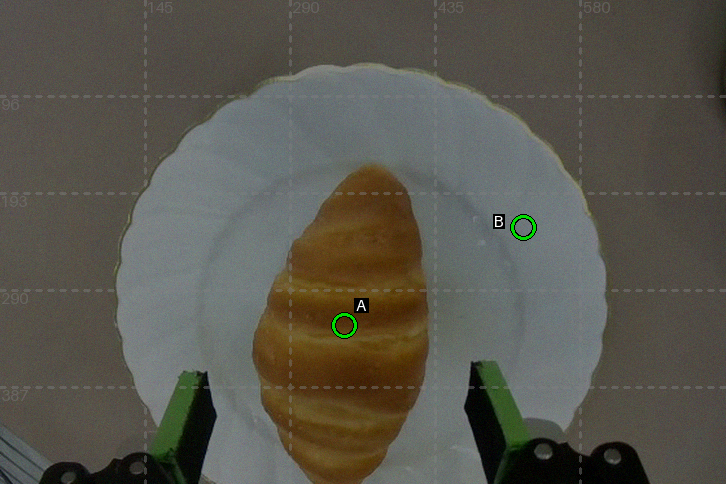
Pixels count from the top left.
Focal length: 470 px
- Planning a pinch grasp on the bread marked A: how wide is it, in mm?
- 65 mm.
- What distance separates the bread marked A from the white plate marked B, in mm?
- 82 mm.
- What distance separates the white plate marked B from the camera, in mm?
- 175 mm.
